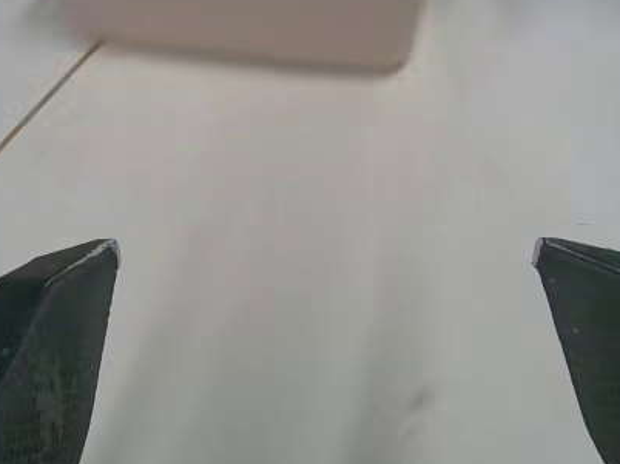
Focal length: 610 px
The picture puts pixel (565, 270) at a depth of 0.094 meters.
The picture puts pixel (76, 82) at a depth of 0.354 meters.
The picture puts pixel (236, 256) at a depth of 0.267 meters.
